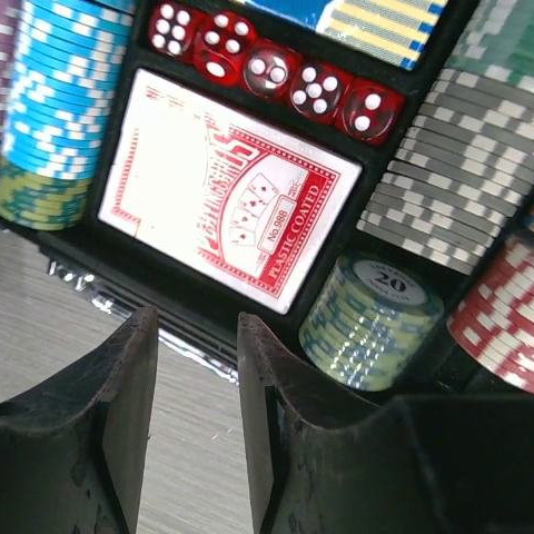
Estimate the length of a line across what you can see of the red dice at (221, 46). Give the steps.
True span ≈ 1.9 cm
Edges: (195, 36), (244, 56)
Span in pixels = √((244 − 195)² + (56 − 36)²) = 53 px
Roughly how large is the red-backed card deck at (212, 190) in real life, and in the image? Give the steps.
True span ≈ 8.9 cm
Edges: (117, 149), (324, 240)
Span in pixels = √((324 − 117)² + (240 − 149)²) = 226 px
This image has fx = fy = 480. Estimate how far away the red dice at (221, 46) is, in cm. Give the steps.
Depth = focal length × true span ÷ span in pixels = 480 × 1.9 ÷ 53 = 17.2 cm
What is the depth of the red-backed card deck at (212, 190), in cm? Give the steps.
Depth = focal length × true span ÷ span in pixels = 480 × 8.9 ÷ 226 = 18.9 cm
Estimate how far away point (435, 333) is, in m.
0.178
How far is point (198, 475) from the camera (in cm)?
27.8
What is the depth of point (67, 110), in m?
0.178
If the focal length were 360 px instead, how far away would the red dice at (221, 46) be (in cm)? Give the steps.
Depth = focal length × true span ÷ span in pixels = 360 × 1.9 ÷ 53 = 12.9 cm
